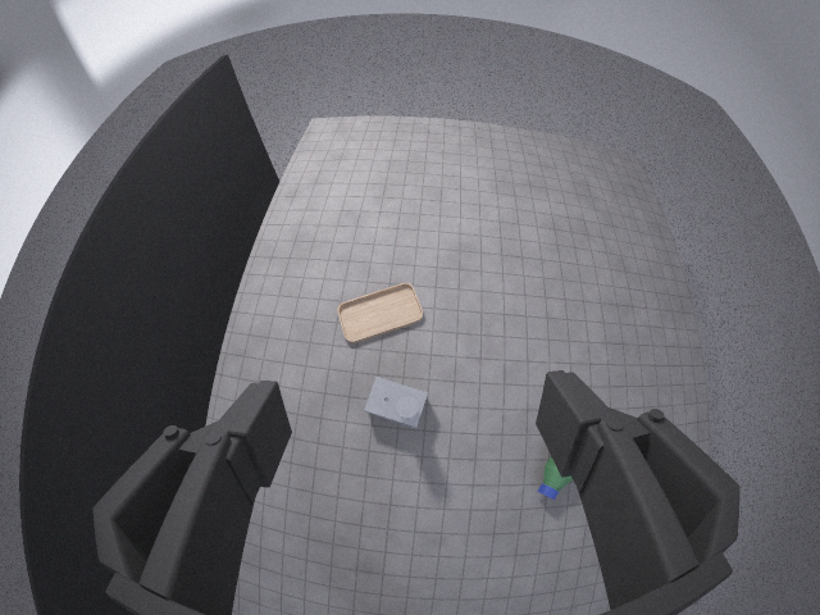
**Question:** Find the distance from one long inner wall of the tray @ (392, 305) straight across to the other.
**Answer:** approx. 65 millimeters

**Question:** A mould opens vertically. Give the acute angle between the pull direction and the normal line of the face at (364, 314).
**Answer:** approx. 0 deg

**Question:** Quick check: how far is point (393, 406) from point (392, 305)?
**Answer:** approx. 172 millimeters

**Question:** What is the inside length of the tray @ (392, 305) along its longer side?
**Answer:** approx. 125 millimeters

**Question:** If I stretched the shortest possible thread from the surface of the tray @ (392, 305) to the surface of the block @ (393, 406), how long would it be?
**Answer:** approx. 70 millimeters

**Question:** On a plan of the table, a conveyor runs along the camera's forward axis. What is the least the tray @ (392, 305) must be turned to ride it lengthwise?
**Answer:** approx. 72 deg

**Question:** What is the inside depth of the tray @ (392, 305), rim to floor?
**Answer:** approx. 9 millimeters

